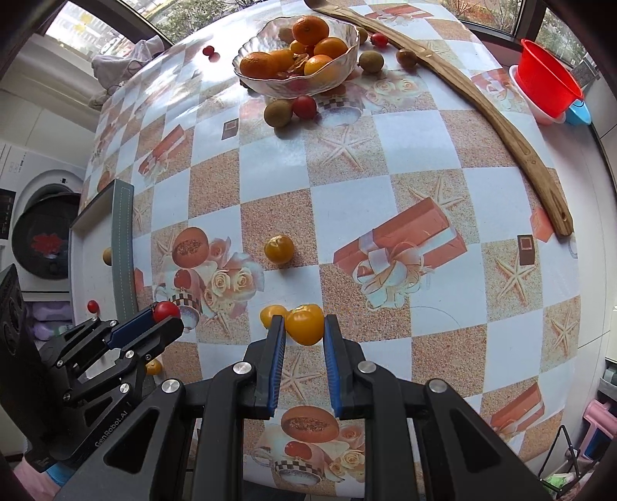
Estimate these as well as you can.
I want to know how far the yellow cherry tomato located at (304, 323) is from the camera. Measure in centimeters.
11.6 cm
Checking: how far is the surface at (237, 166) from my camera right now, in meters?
0.214 m
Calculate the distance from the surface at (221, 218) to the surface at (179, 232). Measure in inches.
2.3 in
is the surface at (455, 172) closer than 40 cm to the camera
yes
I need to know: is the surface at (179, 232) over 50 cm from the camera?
no
